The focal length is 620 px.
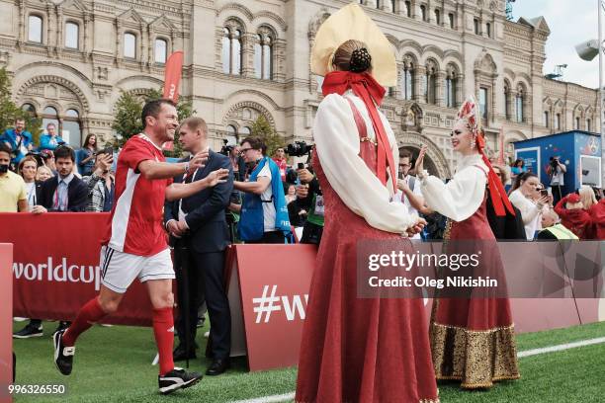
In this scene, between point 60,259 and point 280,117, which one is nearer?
point 60,259

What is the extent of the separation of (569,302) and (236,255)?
17.0ft

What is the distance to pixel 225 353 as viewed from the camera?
19.3 feet

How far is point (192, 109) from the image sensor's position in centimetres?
3009

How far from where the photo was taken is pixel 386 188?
3.42m

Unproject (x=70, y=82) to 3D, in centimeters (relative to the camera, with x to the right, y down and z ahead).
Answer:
(-1027, -528, 2755)

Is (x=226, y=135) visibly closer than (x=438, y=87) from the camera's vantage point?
Yes

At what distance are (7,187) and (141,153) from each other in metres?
4.17

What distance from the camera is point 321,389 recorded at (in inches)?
129

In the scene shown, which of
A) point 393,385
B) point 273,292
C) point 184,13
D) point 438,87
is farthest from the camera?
point 438,87

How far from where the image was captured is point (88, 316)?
15.9 feet

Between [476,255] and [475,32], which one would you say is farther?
[475,32]

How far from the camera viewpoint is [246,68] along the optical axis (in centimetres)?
3250

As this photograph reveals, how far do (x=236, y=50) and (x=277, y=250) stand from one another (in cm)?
2795

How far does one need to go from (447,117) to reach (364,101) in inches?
1508

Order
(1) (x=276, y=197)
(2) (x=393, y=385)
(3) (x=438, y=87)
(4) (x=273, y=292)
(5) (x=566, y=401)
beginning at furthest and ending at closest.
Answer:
(3) (x=438, y=87), (1) (x=276, y=197), (4) (x=273, y=292), (5) (x=566, y=401), (2) (x=393, y=385)

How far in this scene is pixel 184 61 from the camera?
31.1m

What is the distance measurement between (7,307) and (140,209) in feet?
3.82

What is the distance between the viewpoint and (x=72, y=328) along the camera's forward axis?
16.1 ft

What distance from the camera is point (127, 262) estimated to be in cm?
470

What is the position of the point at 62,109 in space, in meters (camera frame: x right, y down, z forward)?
(-10.48, -4.04, 27.19)

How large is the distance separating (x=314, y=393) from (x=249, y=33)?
30746mm

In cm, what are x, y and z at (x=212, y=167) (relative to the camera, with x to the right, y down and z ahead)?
(-89, -33, 609)
